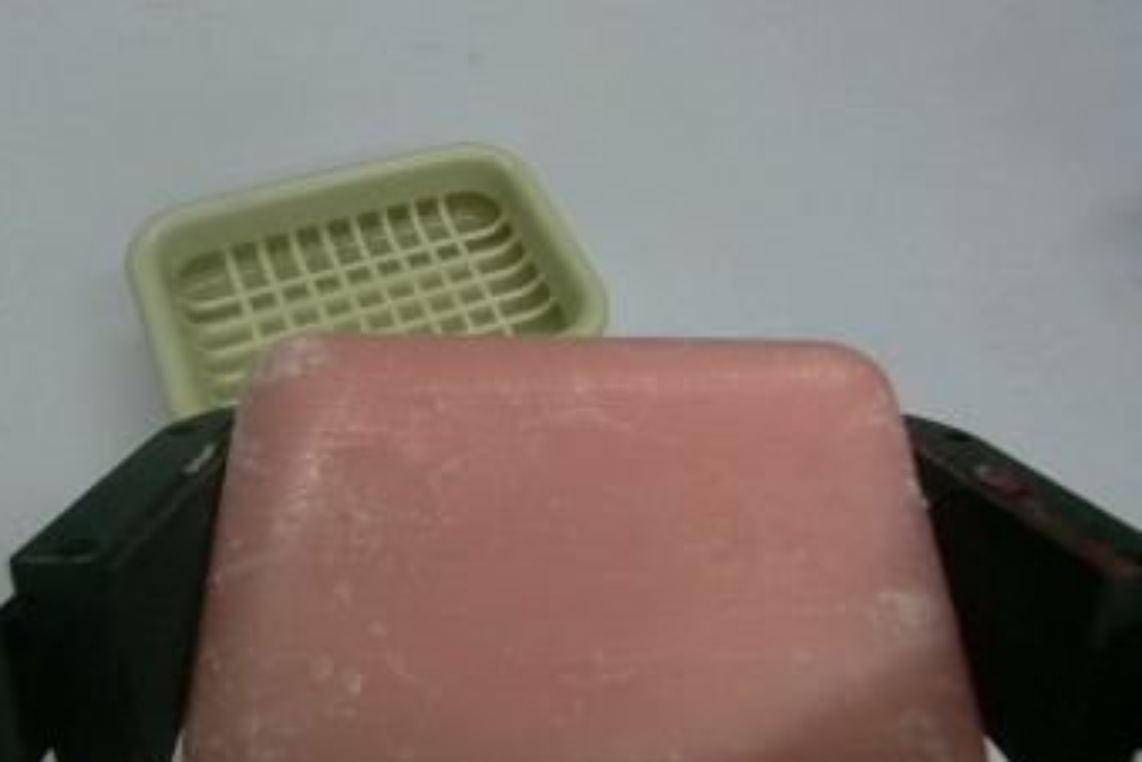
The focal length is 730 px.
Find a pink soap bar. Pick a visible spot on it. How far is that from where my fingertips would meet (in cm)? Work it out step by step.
Where the fingertips would meet: at (544, 453), depth: about 11.4 cm
Pink soap bar: at (577, 598), depth: about 6.5 cm
Forward = object depth - fingertip depth = 6.5 - 11.4 = -4.9 cm
Right of the fingertips: about -0.1 cm
Down from the fingertips: about 1.0 cm
Total distance = sqrt(forward^2 + right^2 + down^2) = sqrt((-4.9)^2 + (-0.1)^2 + 1.0^2) = 5.0 cm
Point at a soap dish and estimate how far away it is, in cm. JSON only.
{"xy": [416, 244], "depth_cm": 23.6}
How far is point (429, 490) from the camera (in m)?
0.068
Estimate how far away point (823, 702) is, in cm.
6.3
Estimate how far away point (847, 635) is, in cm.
6.5
